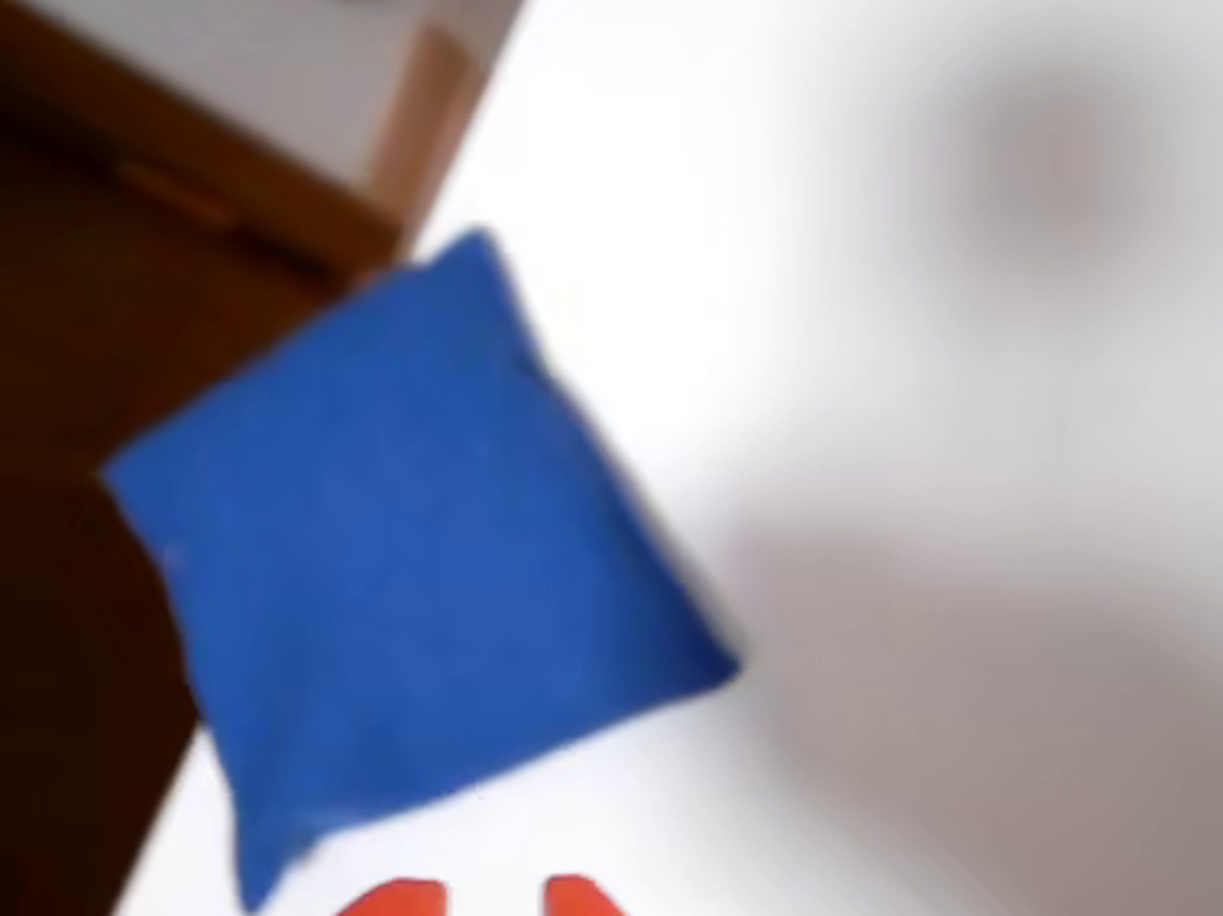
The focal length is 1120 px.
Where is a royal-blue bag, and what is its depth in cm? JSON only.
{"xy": [399, 558], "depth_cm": 19.8}
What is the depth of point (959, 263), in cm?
16.9
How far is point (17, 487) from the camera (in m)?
0.577
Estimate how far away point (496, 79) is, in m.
0.219
